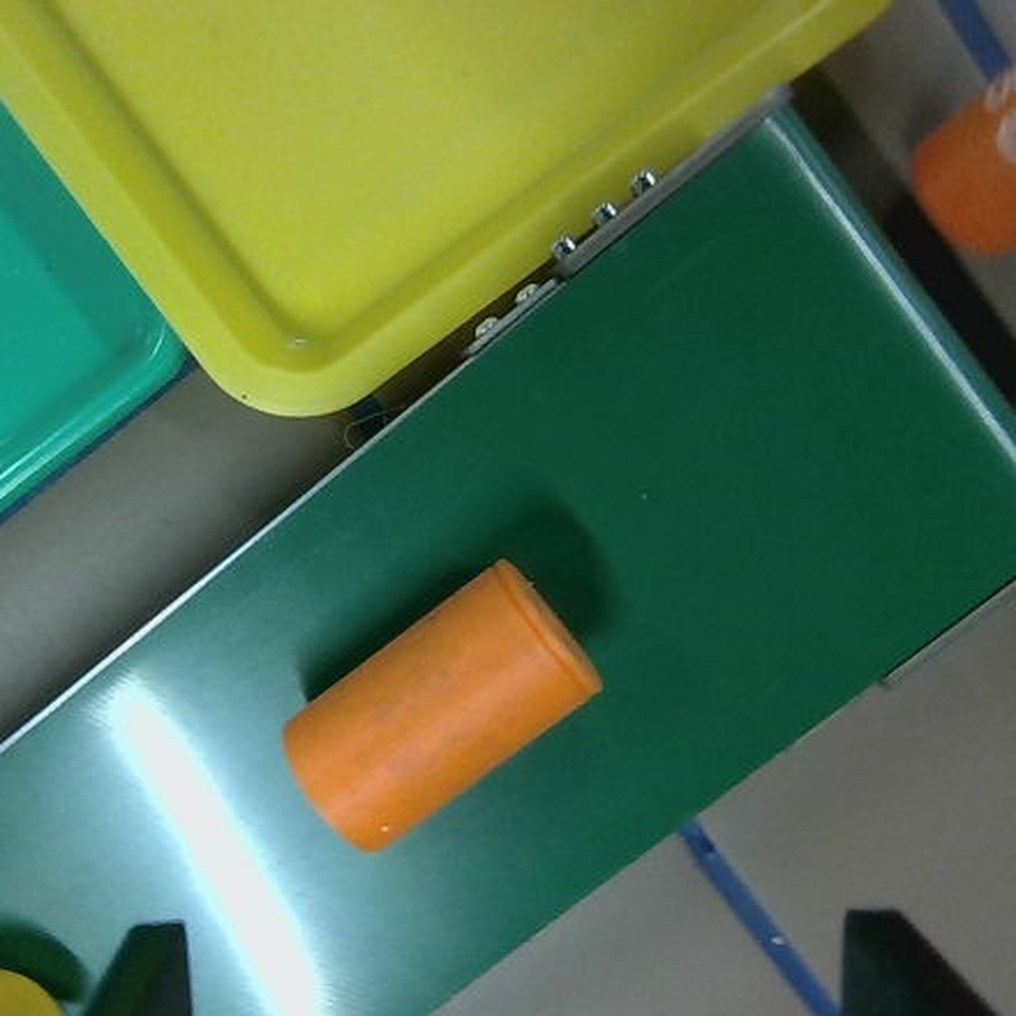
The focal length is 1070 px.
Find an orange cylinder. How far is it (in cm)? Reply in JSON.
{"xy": [488, 670], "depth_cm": 29.1}
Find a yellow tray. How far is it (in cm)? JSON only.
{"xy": [324, 178], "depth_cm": 36.1}
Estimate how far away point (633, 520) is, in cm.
31.4
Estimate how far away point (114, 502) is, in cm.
38.2
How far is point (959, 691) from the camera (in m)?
0.399
